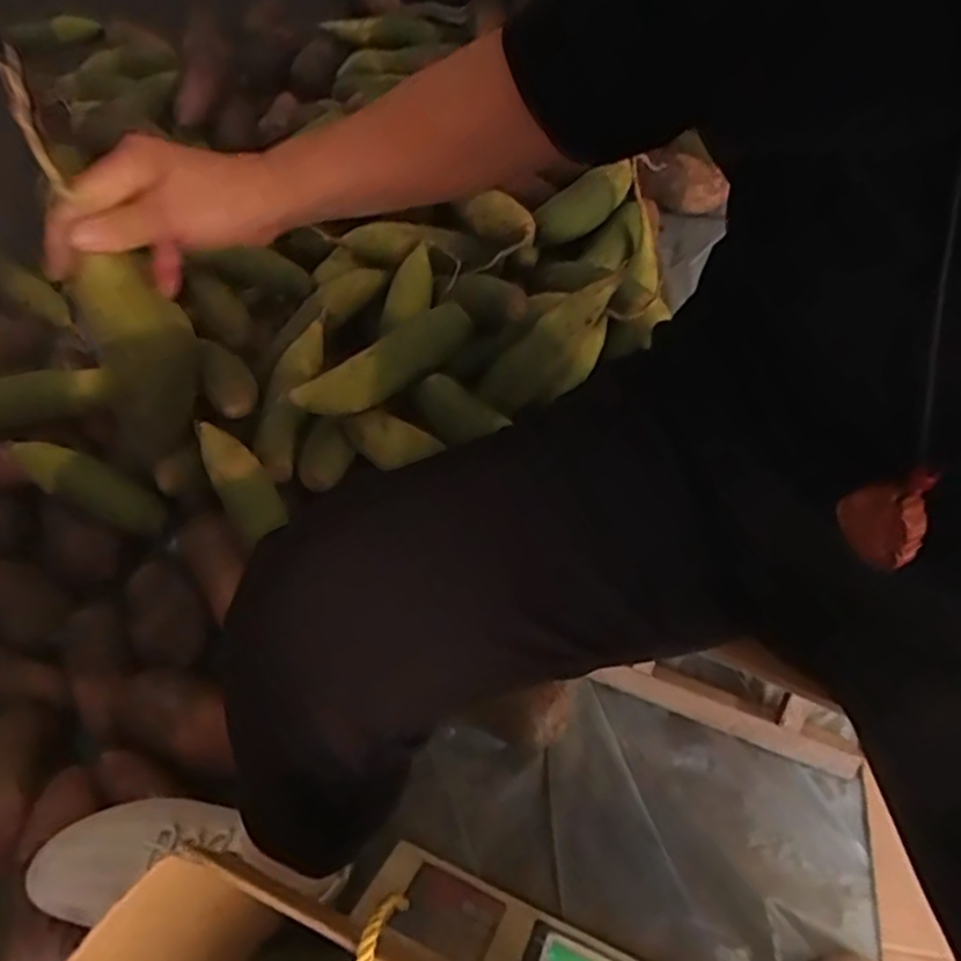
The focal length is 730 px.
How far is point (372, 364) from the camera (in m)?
0.748
